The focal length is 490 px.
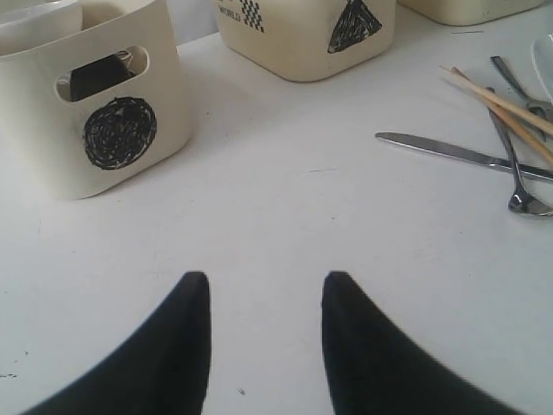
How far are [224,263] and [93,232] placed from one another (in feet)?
0.404

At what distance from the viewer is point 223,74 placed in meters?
0.603

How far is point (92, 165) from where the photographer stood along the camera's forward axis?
0.409 metres

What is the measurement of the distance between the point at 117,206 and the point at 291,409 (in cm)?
23.8

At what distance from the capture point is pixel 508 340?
276 mm

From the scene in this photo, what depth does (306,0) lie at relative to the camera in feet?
1.555

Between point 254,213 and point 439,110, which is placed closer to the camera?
point 254,213

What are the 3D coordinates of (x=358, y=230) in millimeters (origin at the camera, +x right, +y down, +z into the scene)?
(59, 16, 356)

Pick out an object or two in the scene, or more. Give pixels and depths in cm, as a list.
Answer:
- bare table (271, 199): 39.8 cm
- circle bin (73, 123): 37.7 cm

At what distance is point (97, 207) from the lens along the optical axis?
42.3 centimetres

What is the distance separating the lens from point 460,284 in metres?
0.309

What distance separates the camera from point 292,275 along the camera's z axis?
333 millimetres

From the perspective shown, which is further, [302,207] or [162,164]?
[162,164]

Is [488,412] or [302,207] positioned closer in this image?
[488,412]

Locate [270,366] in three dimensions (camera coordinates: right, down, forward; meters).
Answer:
(-0.004, 0.089, 0.284)

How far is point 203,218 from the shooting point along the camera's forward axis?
1.283ft

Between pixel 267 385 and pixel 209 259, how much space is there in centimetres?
10.9

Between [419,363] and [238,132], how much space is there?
1.385ft
